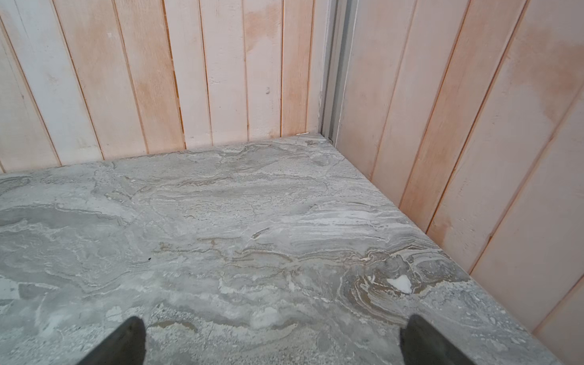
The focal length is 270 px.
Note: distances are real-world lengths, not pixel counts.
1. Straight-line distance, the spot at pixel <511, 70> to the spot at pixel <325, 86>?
I get 11.2 inches.
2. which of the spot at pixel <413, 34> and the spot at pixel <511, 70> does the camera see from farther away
The spot at pixel <413, 34> is more distant.
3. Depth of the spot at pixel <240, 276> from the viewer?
Its depth is about 9.8 inches.
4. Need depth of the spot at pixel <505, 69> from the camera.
Close to 10.2 inches.
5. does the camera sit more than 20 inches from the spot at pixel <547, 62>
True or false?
False
